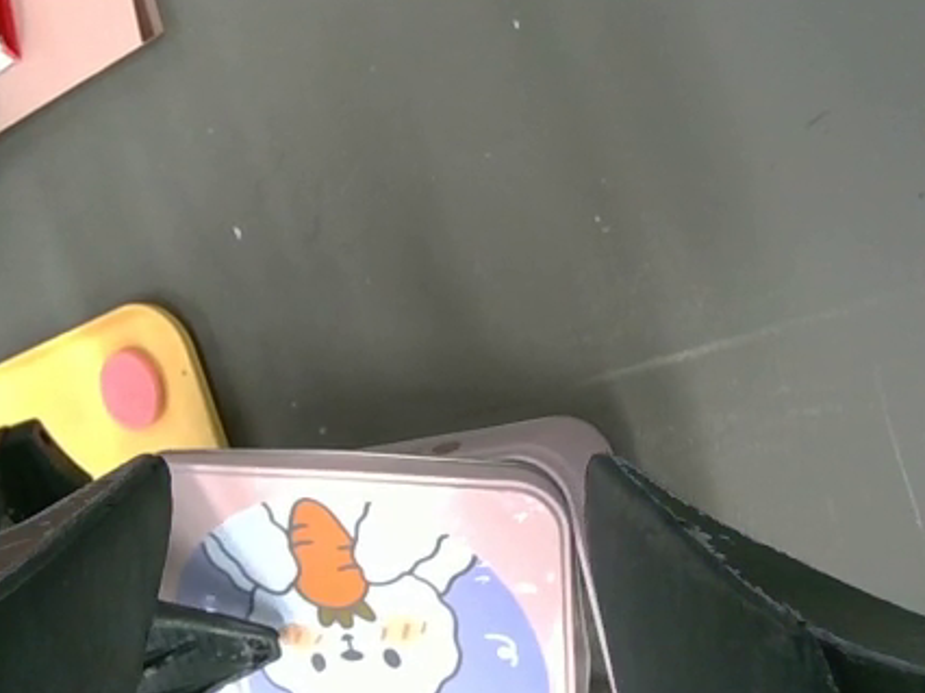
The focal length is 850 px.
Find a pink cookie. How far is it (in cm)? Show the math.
Pixel: (133, 387)
Edges: (132, 346), (132, 429)
Span in pixels = 429 − 346 = 83 px
True span ≈ 4.6 cm
Distance from the camera = focal length × true span ÷ span in pixels = 850 × 4.6 ÷ 83 = 47.1 cm
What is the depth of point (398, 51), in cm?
36.2
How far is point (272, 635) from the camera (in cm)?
33.6
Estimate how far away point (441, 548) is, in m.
0.317
